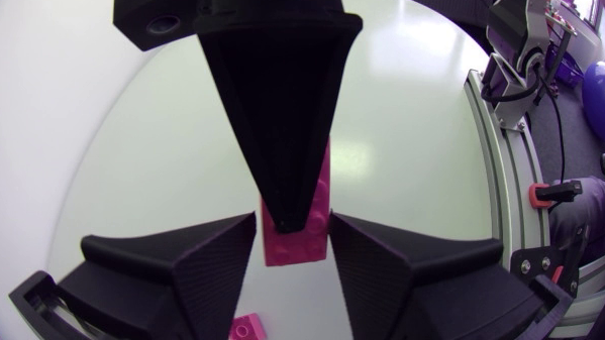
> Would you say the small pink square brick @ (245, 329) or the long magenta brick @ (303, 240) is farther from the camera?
the small pink square brick
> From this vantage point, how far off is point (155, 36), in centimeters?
roughly 8.9 cm
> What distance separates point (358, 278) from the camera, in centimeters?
roughly 6.6 cm
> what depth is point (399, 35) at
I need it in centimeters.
roughly 38.2 cm
